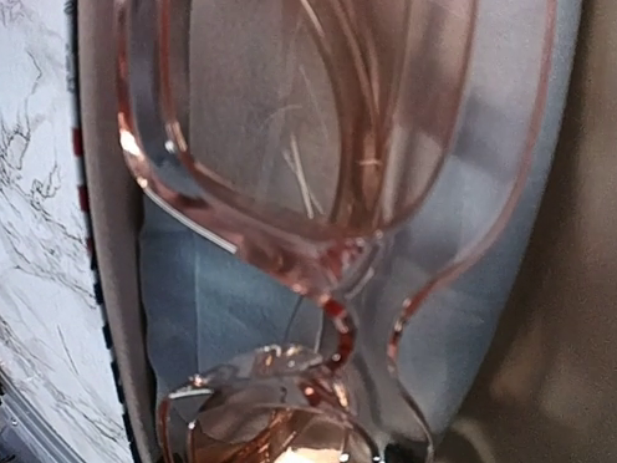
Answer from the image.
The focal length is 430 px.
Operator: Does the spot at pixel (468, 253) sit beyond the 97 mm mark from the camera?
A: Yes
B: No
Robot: B
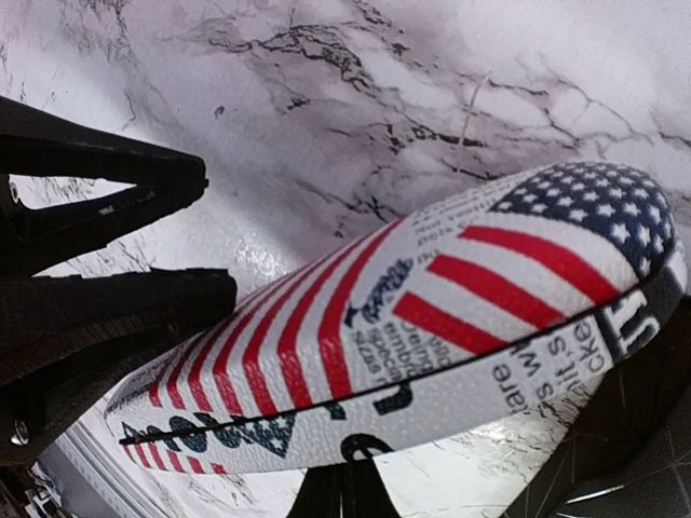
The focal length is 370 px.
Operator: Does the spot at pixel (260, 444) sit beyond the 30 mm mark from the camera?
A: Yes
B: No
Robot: A
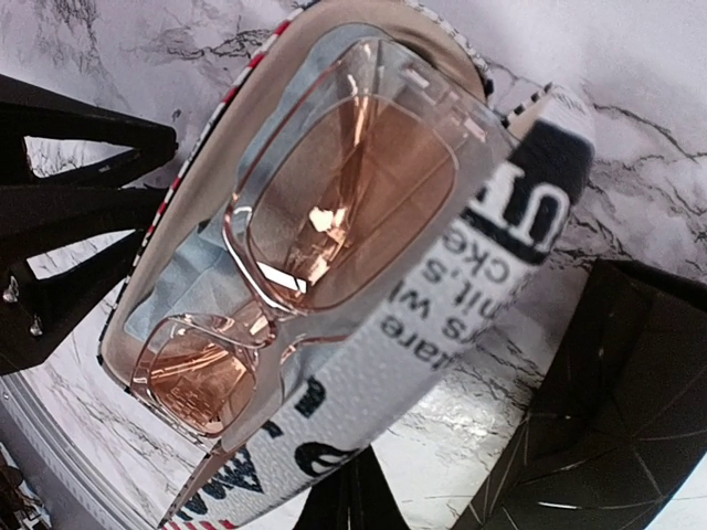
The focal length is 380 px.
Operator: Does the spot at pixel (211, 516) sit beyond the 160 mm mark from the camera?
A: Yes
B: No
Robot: B
